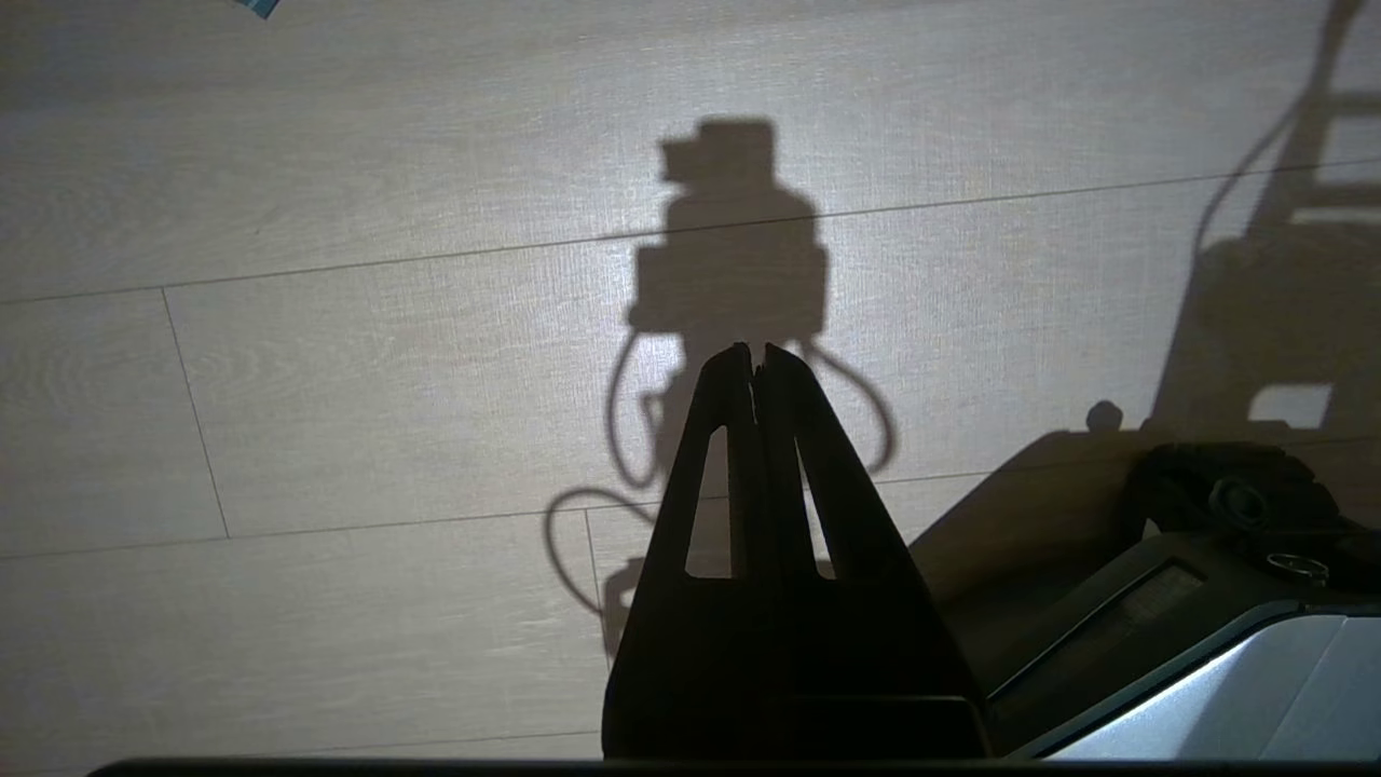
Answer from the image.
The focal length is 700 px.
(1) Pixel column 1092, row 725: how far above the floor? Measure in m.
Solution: Its height is 0.241 metres.
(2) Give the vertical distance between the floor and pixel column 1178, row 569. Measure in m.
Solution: Its height is 0.200 metres.
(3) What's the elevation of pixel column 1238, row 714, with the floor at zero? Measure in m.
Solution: Its height is 0.248 metres.
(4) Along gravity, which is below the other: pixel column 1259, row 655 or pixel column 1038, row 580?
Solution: Pixel column 1038, row 580 is lower.
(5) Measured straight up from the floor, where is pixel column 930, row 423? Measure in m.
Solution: It's 0.000 metres up.
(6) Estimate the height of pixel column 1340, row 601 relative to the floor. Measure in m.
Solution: Its height is 0.246 metres.
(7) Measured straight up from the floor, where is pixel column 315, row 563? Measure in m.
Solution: Its height is 0.000 metres.
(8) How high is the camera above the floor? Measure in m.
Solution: The camera is at 0.499 metres.
